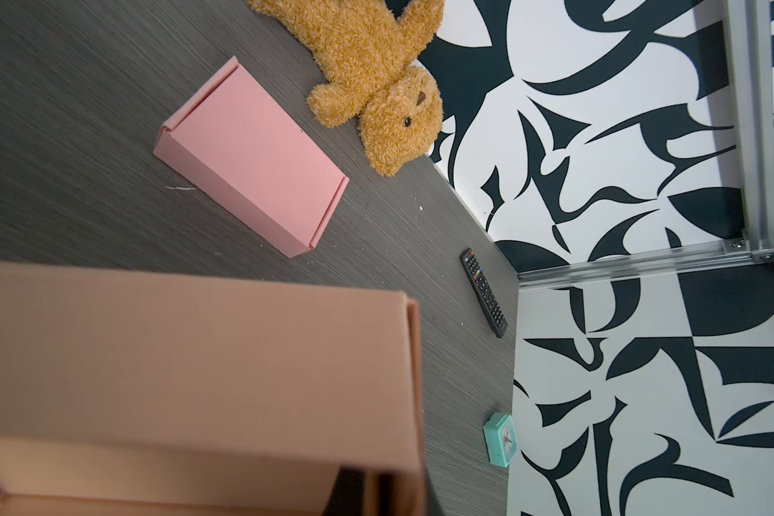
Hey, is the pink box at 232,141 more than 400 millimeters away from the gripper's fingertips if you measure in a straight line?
no
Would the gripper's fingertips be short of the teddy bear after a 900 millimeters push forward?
no
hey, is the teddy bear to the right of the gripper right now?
no
